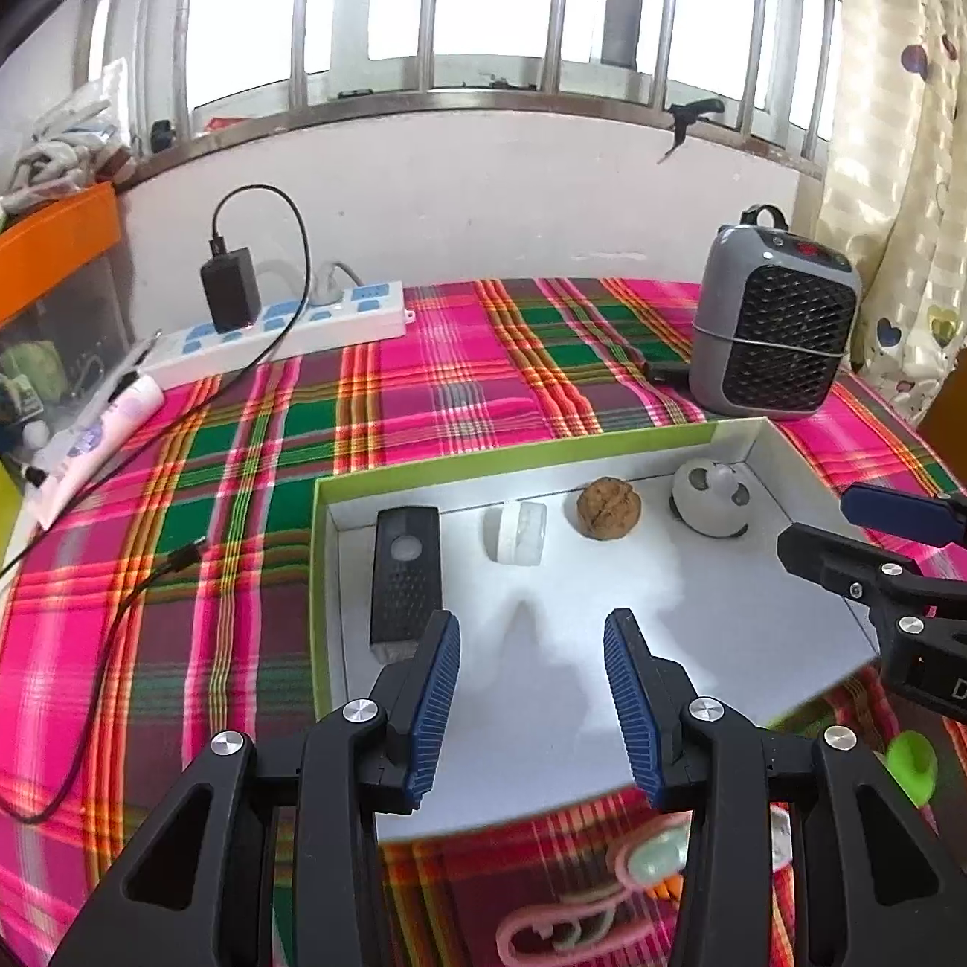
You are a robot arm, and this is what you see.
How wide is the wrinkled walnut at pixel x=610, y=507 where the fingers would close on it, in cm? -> Approx. 3.0 centimeters
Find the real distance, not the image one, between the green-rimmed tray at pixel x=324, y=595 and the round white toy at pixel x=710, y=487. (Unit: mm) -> Approx. 182 millimeters
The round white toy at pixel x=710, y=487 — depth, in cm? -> Approx. 21.6 centimeters
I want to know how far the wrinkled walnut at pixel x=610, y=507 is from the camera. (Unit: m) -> Approx. 0.199 meters
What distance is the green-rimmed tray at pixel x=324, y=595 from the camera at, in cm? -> Approx. 15.9 centimeters
